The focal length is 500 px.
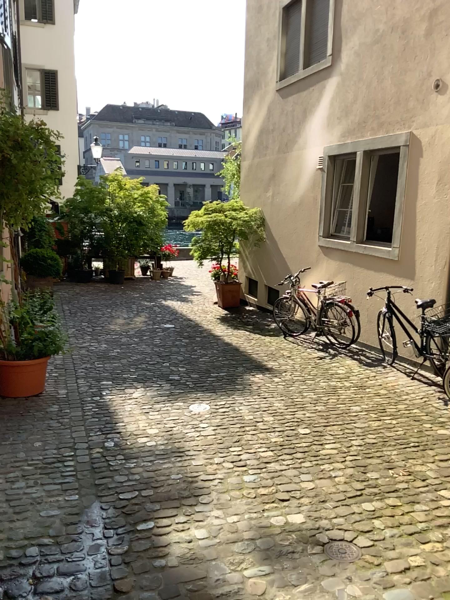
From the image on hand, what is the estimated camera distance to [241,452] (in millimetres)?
3627

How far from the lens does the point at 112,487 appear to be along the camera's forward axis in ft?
10.1

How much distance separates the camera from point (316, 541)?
8.56 ft

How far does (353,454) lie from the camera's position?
142 inches

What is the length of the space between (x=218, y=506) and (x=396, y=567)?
39.7 inches

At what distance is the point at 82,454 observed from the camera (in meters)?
3.51

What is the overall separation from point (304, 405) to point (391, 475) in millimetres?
1358

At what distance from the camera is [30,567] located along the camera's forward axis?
2352mm

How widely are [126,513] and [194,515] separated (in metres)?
0.38

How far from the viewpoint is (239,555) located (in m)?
2.49

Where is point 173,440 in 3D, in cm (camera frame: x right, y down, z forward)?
(-40, 108, 380)

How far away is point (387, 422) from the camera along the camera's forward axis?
4.24 meters

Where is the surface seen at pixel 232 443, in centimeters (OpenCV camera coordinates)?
(5, 110, 378)

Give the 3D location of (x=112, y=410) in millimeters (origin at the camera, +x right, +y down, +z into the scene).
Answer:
(-989, 975, 4352)

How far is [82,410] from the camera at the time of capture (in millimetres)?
4328
